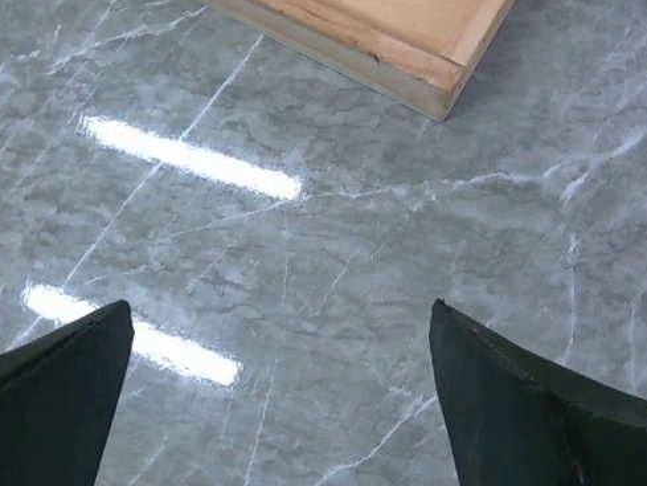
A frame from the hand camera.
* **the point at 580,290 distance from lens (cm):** 31.2
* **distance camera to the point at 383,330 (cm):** 32.4
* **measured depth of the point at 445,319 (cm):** 13.6
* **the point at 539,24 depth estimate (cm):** 32.6
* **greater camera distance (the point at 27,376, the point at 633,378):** point at 633,378
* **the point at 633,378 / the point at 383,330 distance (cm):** 14.5
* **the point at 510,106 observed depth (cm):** 32.5
